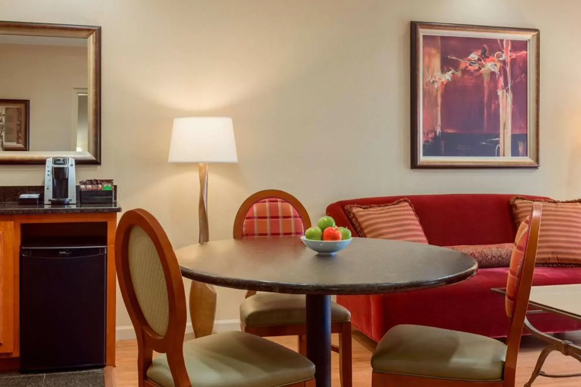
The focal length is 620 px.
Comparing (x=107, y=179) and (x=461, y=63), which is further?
(x=461, y=63)

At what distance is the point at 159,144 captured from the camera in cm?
384

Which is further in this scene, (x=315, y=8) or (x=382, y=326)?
(x=315, y=8)

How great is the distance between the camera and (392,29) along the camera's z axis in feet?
14.1

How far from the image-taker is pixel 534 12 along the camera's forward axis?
4.63 meters

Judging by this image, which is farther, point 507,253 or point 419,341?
point 507,253

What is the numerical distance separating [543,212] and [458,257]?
2047 mm

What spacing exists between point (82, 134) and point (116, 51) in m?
0.56

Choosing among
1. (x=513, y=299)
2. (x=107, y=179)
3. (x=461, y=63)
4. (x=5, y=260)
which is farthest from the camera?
(x=461, y=63)

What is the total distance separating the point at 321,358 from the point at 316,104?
214 centimetres

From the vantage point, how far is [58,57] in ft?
11.9

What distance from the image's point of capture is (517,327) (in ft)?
6.97

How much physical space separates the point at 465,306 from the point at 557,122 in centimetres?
196

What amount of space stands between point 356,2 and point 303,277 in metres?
2.78

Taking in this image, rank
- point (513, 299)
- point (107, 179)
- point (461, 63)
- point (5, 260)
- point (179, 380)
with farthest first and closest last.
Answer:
point (461, 63)
point (107, 179)
point (5, 260)
point (513, 299)
point (179, 380)

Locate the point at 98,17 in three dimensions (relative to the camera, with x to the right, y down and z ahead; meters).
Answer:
(-1.17, -1.08, 3.68)

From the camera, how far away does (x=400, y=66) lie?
4.33 metres

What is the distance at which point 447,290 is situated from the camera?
3.47m

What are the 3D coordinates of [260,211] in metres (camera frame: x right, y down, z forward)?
(-0.16, 0.09, 3.22)

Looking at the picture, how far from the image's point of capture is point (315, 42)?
414 centimetres

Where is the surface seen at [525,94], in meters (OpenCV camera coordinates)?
(1.70, -0.73, 4.62)

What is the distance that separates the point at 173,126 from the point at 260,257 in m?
1.55

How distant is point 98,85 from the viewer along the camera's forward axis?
144 inches
